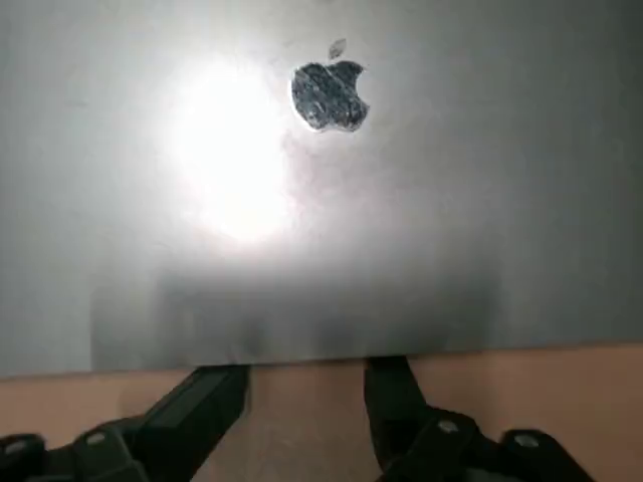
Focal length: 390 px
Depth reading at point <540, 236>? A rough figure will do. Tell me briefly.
Somewhere near 141 millimetres.
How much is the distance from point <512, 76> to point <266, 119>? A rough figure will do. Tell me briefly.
Around 89 millimetres, point to point.
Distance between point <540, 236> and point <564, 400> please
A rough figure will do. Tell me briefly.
Straight line: 65 millimetres.
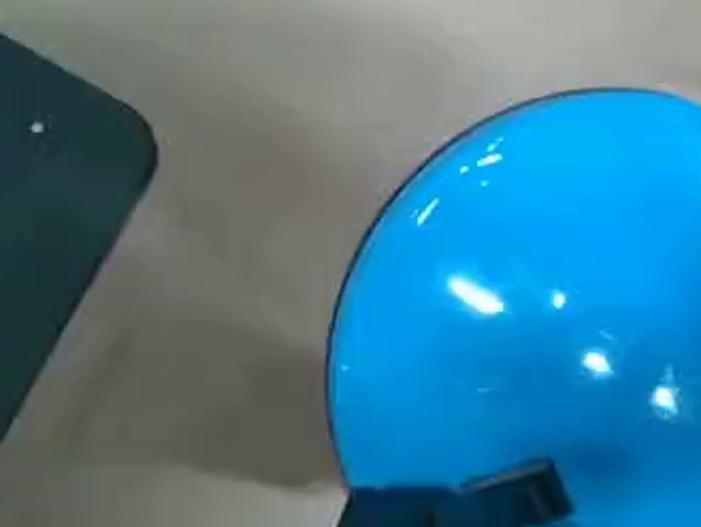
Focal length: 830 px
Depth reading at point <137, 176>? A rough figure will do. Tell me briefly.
Somewhere near 185 millimetres.
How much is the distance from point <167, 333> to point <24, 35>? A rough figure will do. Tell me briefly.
Around 68 millimetres, point to point.
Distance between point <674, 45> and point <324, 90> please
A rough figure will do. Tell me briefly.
Straight line: 85 millimetres.
